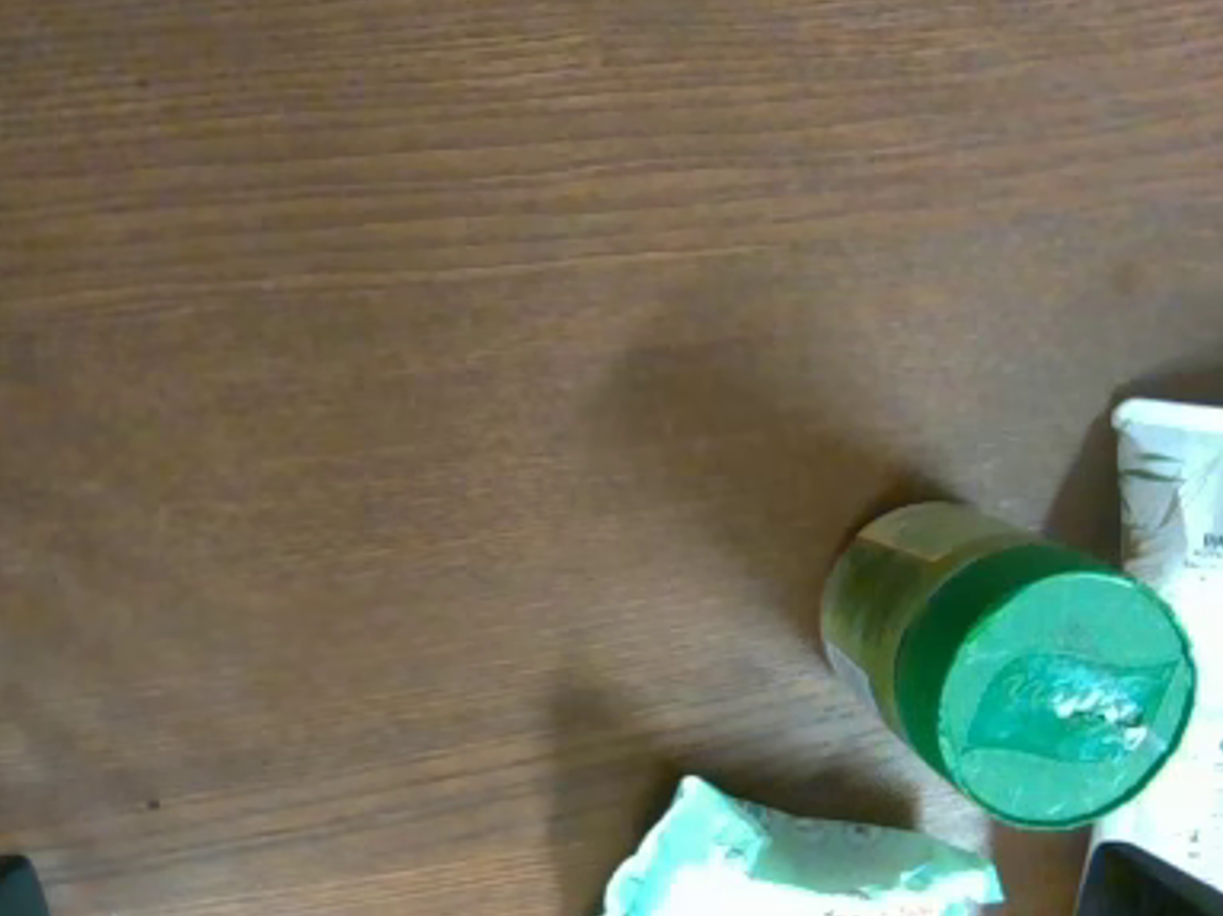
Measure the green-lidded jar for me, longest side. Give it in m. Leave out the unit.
0.096
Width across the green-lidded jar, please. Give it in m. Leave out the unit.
0.060
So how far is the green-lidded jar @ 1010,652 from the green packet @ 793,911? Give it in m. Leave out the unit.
0.108
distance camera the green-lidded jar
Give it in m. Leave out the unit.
0.239
